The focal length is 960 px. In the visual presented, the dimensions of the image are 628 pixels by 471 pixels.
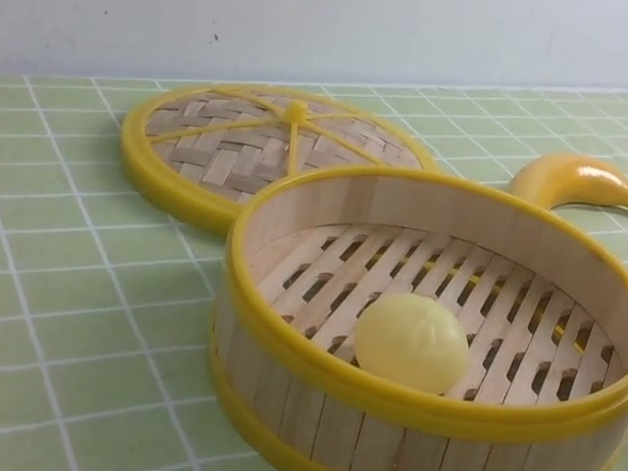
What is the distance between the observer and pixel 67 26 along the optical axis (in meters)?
0.733

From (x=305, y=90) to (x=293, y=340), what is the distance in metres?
0.462

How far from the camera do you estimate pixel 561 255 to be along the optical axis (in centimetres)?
55.2

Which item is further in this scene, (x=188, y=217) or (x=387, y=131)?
(x=387, y=131)

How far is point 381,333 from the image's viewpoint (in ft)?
1.447

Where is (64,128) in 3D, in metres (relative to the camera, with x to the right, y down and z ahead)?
(-0.169, -0.073, 0.672)

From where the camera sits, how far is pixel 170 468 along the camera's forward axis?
1.370 feet

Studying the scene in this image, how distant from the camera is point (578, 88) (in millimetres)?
1003

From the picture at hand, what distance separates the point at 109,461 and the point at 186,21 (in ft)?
1.459

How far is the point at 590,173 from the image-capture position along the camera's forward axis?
718 millimetres

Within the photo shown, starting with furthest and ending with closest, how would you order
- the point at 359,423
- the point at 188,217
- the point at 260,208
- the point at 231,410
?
the point at 188,217 > the point at 260,208 > the point at 231,410 > the point at 359,423

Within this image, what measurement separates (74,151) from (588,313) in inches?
13.60

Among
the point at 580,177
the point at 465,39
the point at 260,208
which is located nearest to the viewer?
the point at 260,208

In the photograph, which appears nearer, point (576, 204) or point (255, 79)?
point (576, 204)

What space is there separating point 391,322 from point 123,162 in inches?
10.74

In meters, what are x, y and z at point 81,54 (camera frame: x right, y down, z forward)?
(-0.175, -0.137, 0.751)

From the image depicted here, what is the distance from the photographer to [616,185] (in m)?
0.727

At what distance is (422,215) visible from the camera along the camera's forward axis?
585mm

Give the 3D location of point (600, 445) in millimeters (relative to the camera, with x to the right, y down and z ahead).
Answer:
(129, 95, 426)

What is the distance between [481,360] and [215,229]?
0.621 ft

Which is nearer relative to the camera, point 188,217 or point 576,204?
point 188,217

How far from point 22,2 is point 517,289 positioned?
0.411 meters

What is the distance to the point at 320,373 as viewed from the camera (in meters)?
0.397
